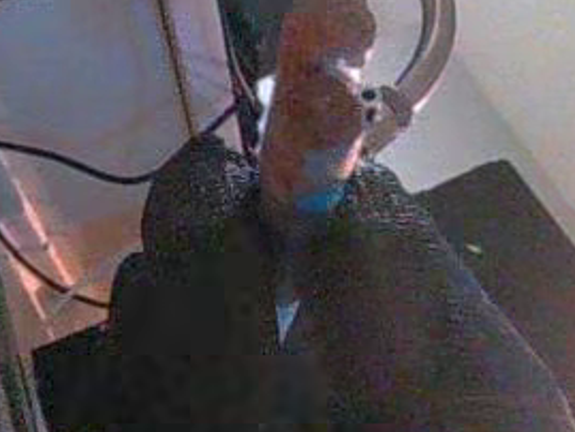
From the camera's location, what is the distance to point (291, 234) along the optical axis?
0.083 meters

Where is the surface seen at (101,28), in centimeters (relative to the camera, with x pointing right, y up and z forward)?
(-13.7, 13.8, 61.9)

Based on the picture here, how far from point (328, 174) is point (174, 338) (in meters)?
0.021

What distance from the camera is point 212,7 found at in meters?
0.619

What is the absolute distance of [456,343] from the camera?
71 mm

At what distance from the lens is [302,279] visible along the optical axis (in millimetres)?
80

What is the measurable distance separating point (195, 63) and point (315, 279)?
60.7 cm

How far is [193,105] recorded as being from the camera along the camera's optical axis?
0.713 metres

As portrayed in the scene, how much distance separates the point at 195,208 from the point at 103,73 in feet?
1.984

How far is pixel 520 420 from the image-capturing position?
0.067 metres

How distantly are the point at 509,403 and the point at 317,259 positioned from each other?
0.021m

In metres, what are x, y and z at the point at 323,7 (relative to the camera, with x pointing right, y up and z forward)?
(0.003, 0.019, 0.076)

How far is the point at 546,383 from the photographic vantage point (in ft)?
0.237

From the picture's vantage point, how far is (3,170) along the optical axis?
70.7 cm

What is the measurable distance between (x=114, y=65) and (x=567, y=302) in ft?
1.290

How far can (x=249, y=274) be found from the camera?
0.075 meters

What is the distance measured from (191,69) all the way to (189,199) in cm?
60.3

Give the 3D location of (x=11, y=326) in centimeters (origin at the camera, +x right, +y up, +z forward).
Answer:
(-21.5, -8.6, 66.7)
